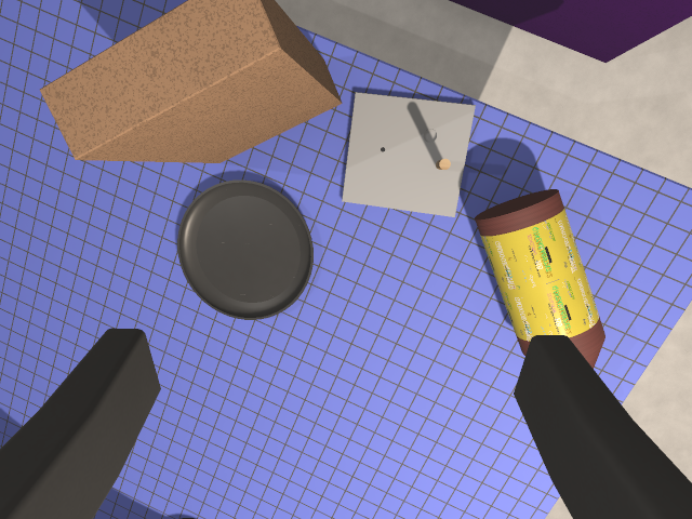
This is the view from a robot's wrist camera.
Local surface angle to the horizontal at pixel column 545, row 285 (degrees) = 7
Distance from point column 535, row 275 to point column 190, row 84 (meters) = 0.281
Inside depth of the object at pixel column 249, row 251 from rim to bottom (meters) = 0.010
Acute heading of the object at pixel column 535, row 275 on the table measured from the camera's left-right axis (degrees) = 68
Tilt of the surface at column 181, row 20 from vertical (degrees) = 90
